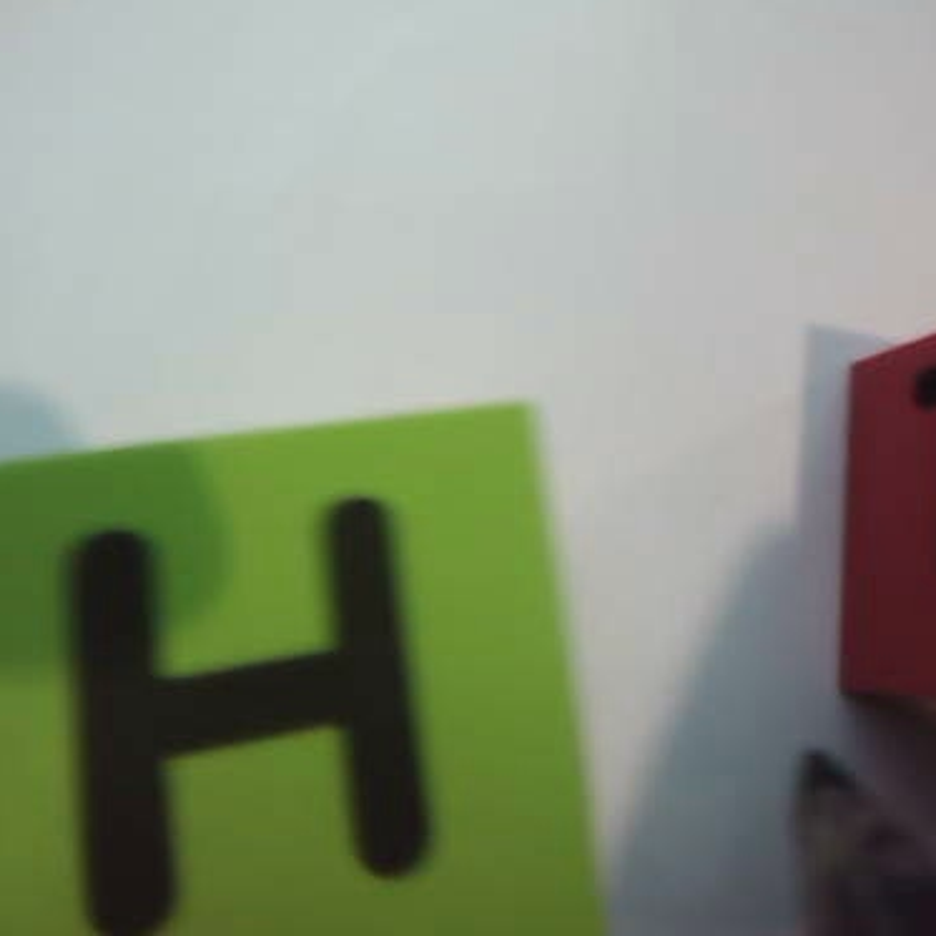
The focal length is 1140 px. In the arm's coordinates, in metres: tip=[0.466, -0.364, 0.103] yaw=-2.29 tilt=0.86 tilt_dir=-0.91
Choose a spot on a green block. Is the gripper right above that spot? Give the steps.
Green block: pixel (277, 560)
Going straight down, the gripper lands at: (384, 793)
Gap right in the image ≈ -0.011 m
Gap up in the image ≈ 0.018 m
Image right, in the arm's axes = (cos(yaw), sin(yaw)) = (cos(-2.29), sin(-2.29)) = (-0.659, -0.752)
Image up, in the arm's axes = (-sin(yaw), cos(yaw)) = (0.752, -0.659)
Move = gap right · image right + gap up · image up = -0.011 · (-0.659, -0.752) + 0.018 · (0.752, -0.659) = (0.021, -0.004) m
Target = tip + move = (0.466, -0.364) + (0.021, -0.004) = (0.487, -0.368) m
Distance to move = √(0.021² + (-0.004)²) = 0.021 m
Lined up (within 0.02 m)? 0.021 ≥ 0.02, so no
